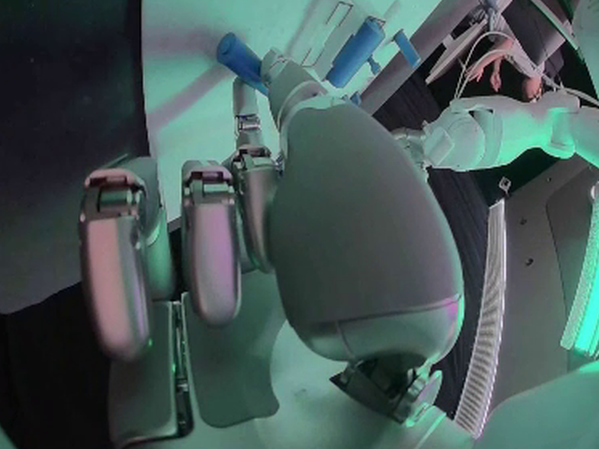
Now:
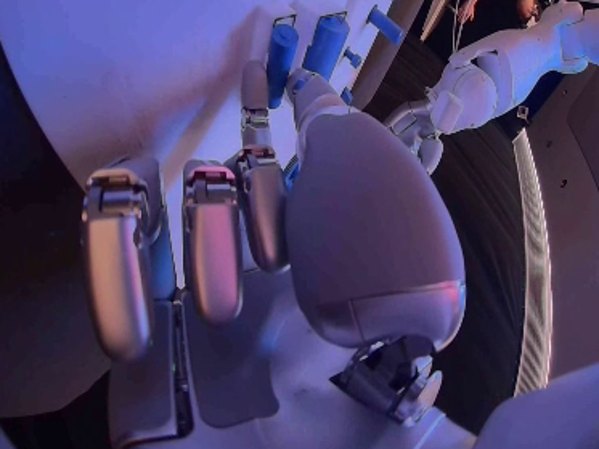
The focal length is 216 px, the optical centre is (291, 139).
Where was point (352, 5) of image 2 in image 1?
[388, 19]
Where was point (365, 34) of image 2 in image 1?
[388, 49]
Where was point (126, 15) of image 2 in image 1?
out of view
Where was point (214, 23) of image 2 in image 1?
out of view
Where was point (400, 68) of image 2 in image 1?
[400, 101]
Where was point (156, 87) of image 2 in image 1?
[234, 8]
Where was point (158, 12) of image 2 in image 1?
out of view
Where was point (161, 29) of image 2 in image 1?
out of view
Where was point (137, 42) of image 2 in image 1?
out of view
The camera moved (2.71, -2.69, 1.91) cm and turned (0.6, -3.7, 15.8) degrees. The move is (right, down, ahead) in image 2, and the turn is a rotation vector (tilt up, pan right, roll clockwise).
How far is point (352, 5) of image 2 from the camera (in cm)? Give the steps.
Match in image 1: (388, 19)
Lens distortion: too large to triangulate
Depth by eye ≈ 19.3 cm
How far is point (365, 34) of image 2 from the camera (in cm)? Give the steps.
Match in image 1: (388, 49)
Lens distortion: too large to triangulate
Depth by eye ≈ 27.0 cm
